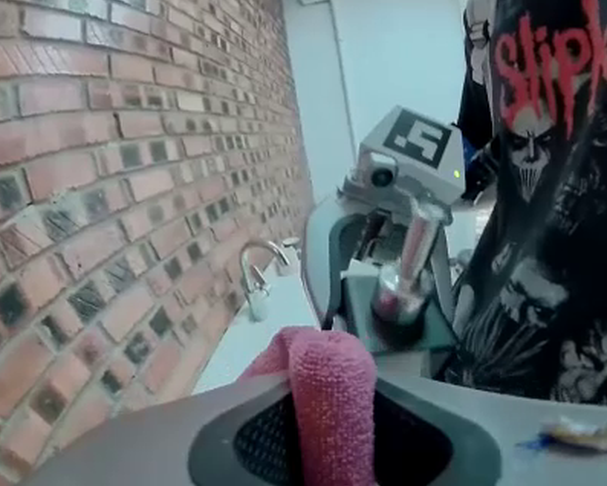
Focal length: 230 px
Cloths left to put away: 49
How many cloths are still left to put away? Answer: There are 49 cloths left to put away.
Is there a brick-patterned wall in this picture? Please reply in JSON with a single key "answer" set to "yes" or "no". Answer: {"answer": "yes"}
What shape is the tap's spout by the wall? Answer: Curved, like an arch
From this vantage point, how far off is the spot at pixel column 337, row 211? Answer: 172 mm
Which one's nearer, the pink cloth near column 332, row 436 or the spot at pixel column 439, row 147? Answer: The pink cloth near column 332, row 436
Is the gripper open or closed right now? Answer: Closed on something
